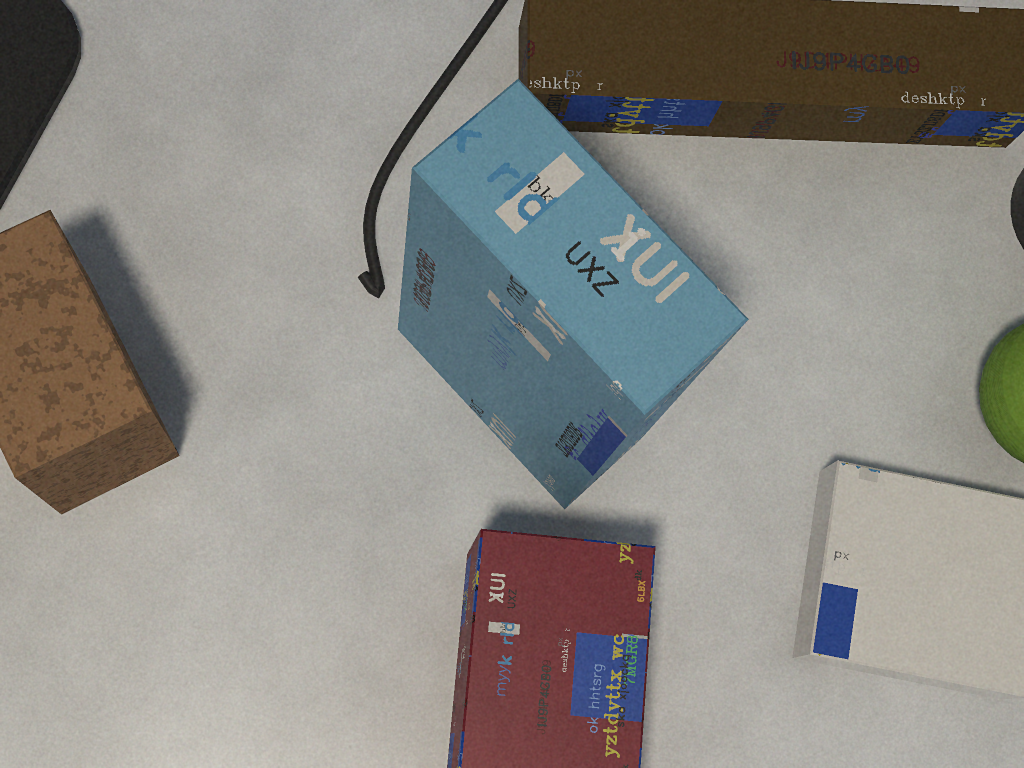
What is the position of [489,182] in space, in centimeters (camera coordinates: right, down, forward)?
(-0.6, -5.6, 44.9)

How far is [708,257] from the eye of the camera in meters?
0.640

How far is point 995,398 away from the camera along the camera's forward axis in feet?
1.974

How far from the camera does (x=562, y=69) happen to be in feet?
2.003

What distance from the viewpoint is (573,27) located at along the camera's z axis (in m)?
0.615

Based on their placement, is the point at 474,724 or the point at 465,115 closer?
the point at 474,724

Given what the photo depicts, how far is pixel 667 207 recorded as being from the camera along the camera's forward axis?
64.3 centimetres

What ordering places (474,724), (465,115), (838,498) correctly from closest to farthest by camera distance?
(474,724)
(838,498)
(465,115)

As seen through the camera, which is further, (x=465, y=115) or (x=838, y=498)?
(x=465, y=115)

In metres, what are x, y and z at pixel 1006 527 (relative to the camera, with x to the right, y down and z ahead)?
(0.182, 0.053, 0.600)

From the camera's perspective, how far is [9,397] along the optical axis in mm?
519

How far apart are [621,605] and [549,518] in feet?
0.276

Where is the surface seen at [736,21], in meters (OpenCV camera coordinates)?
(0.086, -0.138, 0.621)

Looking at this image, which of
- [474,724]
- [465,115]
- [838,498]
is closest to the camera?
[474,724]

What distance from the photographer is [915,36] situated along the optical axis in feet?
2.057

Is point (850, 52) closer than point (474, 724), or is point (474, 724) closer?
point (474, 724)

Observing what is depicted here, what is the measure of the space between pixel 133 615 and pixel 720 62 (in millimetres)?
300

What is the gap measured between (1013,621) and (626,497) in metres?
0.148

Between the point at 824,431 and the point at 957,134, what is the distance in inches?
5.18

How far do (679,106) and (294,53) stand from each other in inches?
6.04

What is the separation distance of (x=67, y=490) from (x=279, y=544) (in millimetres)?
80

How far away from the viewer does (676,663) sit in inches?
23.78

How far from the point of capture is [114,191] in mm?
624
